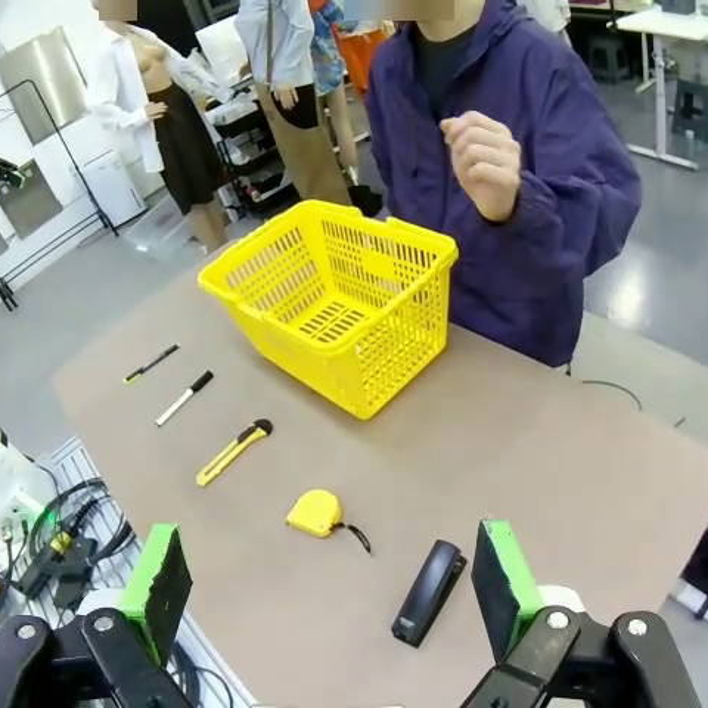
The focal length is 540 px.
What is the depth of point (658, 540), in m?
0.513
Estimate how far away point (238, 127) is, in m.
3.120
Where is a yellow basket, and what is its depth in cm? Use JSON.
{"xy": [334, 298], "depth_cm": 99.4}
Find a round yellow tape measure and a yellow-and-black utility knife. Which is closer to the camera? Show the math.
Round yellow tape measure: pixel (317, 514), depth ≈ 66.4 cm
Yellow-and-black utility knife: pixel (235, 452), depth ≈ 79.7 cm
Comparison: 66.4 < 79.7
Closer to the camera: round yellow tape measure
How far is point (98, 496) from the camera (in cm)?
102.2
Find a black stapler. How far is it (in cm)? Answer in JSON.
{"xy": [428, 593], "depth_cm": 52.3}
